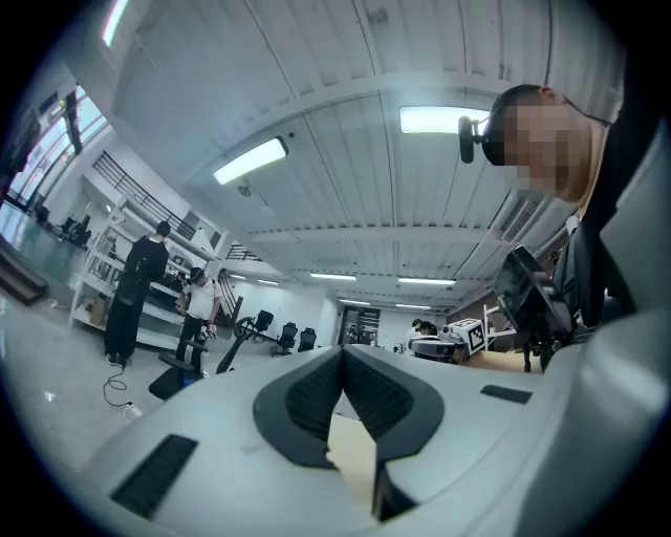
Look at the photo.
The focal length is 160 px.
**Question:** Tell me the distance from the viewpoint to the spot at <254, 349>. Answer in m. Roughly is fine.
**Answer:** 4.21 m

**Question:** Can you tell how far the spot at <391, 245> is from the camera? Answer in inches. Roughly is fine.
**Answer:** 113 in

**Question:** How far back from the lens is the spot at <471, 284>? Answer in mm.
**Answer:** 3403 mm

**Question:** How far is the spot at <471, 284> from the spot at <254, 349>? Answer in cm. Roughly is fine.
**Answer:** 644 cm

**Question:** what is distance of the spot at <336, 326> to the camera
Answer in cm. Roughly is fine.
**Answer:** 490 cm

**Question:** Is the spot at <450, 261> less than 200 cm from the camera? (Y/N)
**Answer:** N

